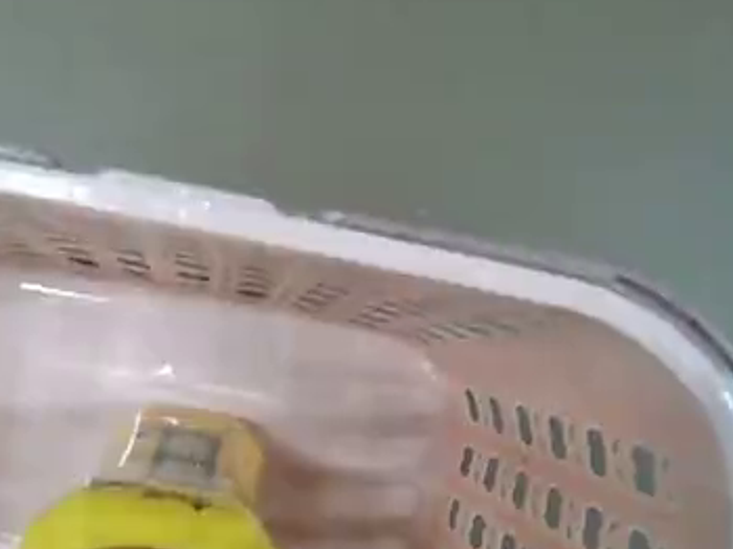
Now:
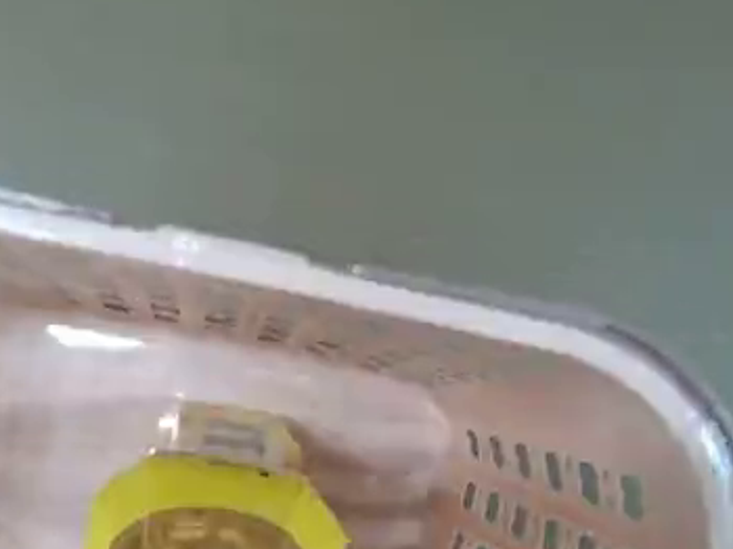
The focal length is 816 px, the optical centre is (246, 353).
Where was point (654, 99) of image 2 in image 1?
[673, 27]
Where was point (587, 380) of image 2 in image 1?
[596, 340]
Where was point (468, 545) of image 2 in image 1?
[464, 514]
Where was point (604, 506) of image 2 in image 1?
[612, 478]
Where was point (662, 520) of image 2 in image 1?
[678, 496]
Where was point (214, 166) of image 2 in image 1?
[191, 107]
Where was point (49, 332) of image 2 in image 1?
[18, 288]
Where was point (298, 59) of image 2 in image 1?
out of view
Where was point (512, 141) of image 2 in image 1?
[516, 75]
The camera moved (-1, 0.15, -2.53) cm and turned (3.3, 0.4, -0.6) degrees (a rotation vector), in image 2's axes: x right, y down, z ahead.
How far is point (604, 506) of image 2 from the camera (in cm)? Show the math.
In image 1: (612, 478)
Lens distortion: small
Corrected for the turn = (612, 478) rotated by (-3.3, -0.4, 0.6) degrees = (607, 530)
Shift in y = 530 − 506 = 24 px
Pixels from centre = 530 − 353 = 177 px
Depth = (focal length × move down − pixels from centre × move ahead) / shift = (816 × 0.15 − 177 × (-2.53)) / 24 = (122.4 − (-447.81)) / 24 = 570.21 / 24 = 23.8 cm
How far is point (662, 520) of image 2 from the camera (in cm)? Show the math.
In image 1: (678, 496)
Lens distortion: small
Corrected for the turn = (678, 496) rotated by (-3.3, -0.4, 0.6) degrees = (674, 549)
Shift in y = 549 − 520 = 29 px
Pixels from centre = 549 − 353 = 196 px
Depth = (focal length × move down − pixels from centre × move ahead) / shift = (816 × 0.15 − 196 × (-2.53)) / 29 = (122.4 − (-495.88)) / 29 = 618.28 / 29 = 21.3 cm
